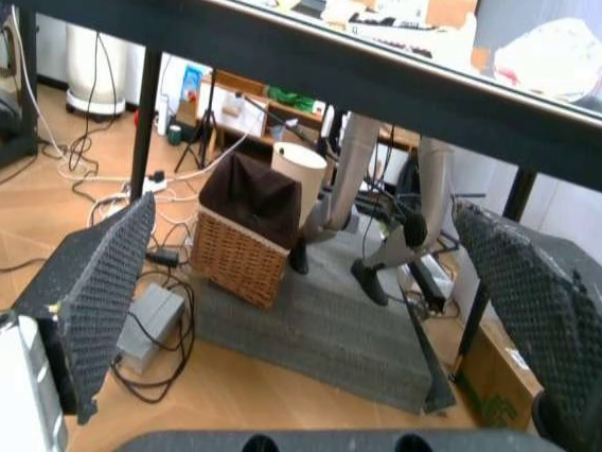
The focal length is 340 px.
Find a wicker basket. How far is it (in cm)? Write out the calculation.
Position in the image: (240, 260)
Opposite edges: (195, 238), (279, 281)
Size in pixels = sqrt((279 - 195)**2 + (281 - 238)**2) = 94 px
Real size ~ 28.9 cm
Depth = focal length * real size / size in pixels = 340 * 28.9 / 94 = 104.5 cm
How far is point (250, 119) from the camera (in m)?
2.404
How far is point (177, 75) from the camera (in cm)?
266.7
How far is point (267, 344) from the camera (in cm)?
110.3
